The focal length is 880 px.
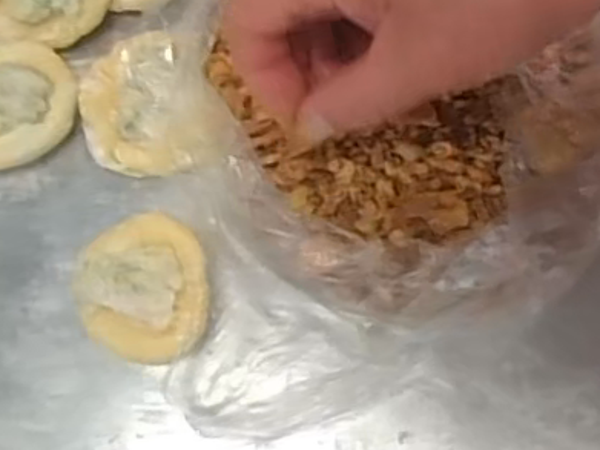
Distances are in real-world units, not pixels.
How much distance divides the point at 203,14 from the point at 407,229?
0.432 feet

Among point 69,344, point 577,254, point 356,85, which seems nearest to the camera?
point 356,85

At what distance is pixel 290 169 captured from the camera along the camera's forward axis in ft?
1.195

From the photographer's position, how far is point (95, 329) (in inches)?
14.65

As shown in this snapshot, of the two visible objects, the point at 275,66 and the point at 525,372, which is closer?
the point at 275,66

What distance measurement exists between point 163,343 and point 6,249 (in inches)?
3.43

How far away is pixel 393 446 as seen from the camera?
362 millimetres

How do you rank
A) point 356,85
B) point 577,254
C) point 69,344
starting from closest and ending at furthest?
point 356,85 → point 577,254 → point 69,344

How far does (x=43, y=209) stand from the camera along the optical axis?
40.0 cm

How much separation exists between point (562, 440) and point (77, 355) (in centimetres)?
20.3

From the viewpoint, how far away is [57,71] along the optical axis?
1.316 feet

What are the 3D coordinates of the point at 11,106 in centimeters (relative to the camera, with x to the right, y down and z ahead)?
(-12.4, -5.1, 38.9)

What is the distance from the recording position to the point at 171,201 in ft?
1.297

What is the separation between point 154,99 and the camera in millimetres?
388

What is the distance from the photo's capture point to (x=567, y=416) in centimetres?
36.1

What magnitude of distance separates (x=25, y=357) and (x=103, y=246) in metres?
0.057

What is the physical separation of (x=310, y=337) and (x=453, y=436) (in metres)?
0.071

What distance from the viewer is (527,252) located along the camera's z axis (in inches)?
13.58

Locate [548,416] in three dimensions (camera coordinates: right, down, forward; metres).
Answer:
(0.103, 0.079, 0.362)

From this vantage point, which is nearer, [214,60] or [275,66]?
[275,66]

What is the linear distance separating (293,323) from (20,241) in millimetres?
126

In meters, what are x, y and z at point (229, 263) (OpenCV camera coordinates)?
(-0.029, 0.016, 0.375)
